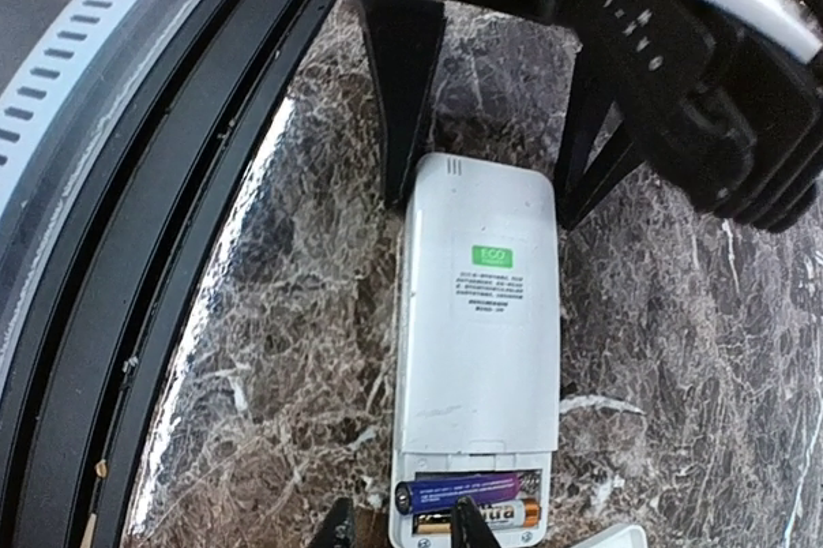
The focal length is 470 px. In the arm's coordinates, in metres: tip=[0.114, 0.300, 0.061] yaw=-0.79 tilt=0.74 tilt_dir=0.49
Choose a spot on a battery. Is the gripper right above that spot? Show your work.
Battery: pixel (431, 495)
Where the gripper would land: (362, 477)
Gap right in the picture ≈ 0.017 m
Gap up in the picture ≈ -0.003 m
Picture right, in the arm's axes = (cos(yaw), sin(yaw)) = (cos(-0.79), sin(-0.79)) = (0.704, -0.710)
Picture up, in the arm's axes = (-sin(yaw), cos(yaw)) = (0.710, 0.704)
Move = gap right × picture right + gap up × picture up = 0.017 × (0.704, -0.710) + (-0.003) × (0.710, 0.704) = (0.010, -0.014) m
Target = tip + move = (0.114, 0.300) + (0.010, -0.014) = (0.124, 0.286) m
Distance to move = √(0.010² + (-0.014)²) = 0.017 m
Lined up (within 0.02 m)? 0.017 < 0.02, so yes
